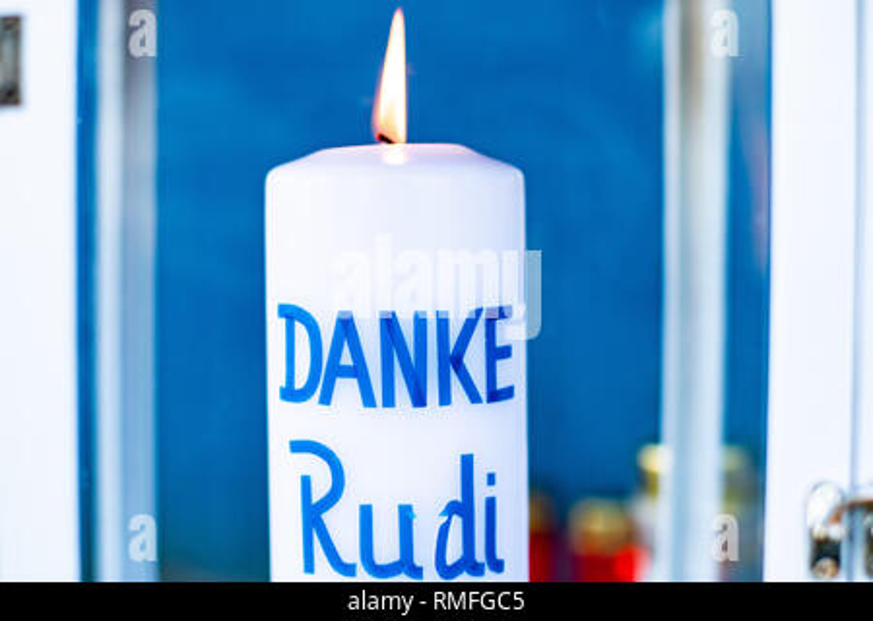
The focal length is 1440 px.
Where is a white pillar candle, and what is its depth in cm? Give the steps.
Pixel: (398, 365)
Endpoints: (390, 144), (406, 579)
Span in pixels = √((406 - 390)² + (579 - 144)²) = 435 px
True span ≈ 11.5 cm
Depth = focal length · true span / span in pixels = 1440 · 11.5 / 435 = 38.1 cm
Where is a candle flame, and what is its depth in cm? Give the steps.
Pixel: (392, 88)
Endpoints: (388, 142), (398, 8)
Span in pixels = √((398 - 388)² + (142 - 8)²) = 134 px
True span ≈ 3.7 cm
Depth = focal length · true span / span in pixels = 1440 · 3.7 / 134 = 39.8 cm
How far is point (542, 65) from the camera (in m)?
0.437
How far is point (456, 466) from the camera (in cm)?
38.3
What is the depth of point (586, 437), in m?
0.449
